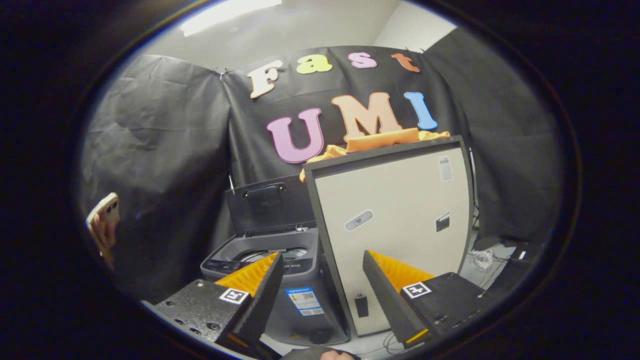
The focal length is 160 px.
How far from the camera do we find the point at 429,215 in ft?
0.912

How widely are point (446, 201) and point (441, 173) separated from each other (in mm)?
71

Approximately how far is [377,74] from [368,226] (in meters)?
0.959

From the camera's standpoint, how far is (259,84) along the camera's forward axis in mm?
718

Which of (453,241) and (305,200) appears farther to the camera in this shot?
(305,200)

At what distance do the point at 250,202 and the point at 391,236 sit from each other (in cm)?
48.9

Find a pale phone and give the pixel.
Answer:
(104, 223)

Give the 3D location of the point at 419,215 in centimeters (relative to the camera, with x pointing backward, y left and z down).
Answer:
(-27.9, -18.9, 6.6)

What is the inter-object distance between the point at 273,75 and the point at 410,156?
3.059 ft

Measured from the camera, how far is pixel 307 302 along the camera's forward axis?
0.290 metres

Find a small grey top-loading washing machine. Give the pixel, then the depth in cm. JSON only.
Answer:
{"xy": [331, 299], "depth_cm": 31.5}

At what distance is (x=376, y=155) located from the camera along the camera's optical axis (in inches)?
10.47

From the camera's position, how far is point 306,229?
54.0cm

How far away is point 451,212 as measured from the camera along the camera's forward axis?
276mm

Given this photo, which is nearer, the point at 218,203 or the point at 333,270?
the point at 333,270

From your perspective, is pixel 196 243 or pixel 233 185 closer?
pixel 196 243

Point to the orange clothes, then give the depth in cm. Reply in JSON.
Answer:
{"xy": [380, 140], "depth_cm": 27.3}

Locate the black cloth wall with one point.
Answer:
(160, 150)

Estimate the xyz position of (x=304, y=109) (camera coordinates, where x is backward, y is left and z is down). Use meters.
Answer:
(-0.737, 0.098, -0.446)

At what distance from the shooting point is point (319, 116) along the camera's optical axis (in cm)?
73.5

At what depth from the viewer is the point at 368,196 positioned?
0.916ft
